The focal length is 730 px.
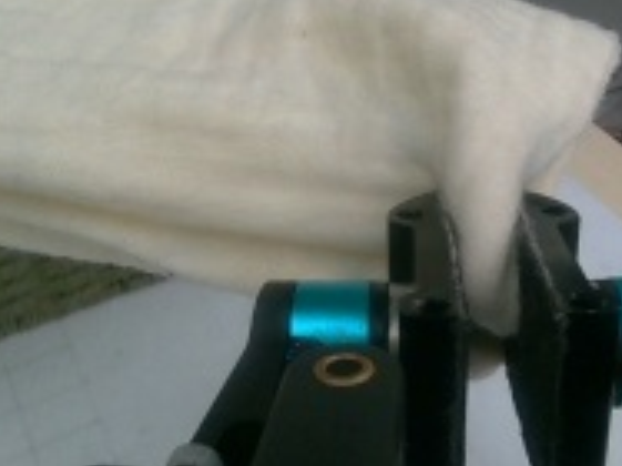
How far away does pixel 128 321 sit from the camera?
316 millimetres

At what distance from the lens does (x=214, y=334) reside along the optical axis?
1.020 feet

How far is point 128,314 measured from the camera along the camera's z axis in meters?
0.318

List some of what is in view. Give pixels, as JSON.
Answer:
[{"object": "cloth", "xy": [114, 94]}]

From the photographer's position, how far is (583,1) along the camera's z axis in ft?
6.579

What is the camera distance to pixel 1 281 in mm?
292

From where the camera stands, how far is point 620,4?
1997 millimetres
